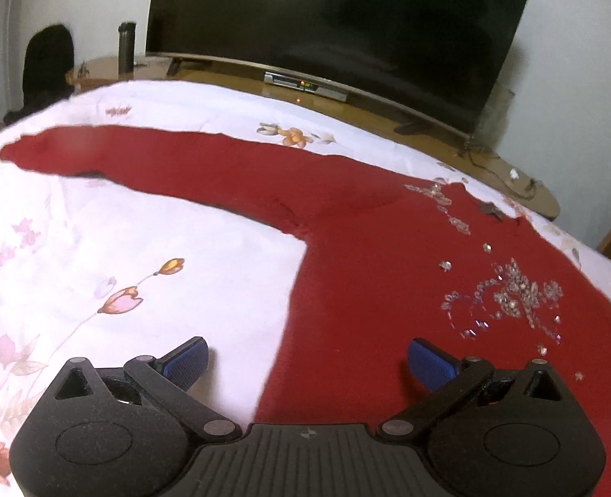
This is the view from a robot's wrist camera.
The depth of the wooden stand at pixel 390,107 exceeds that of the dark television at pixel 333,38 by 12.2 cm.
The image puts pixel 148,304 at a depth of 17.0 cm.
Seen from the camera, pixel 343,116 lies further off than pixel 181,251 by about 58.3 cm.
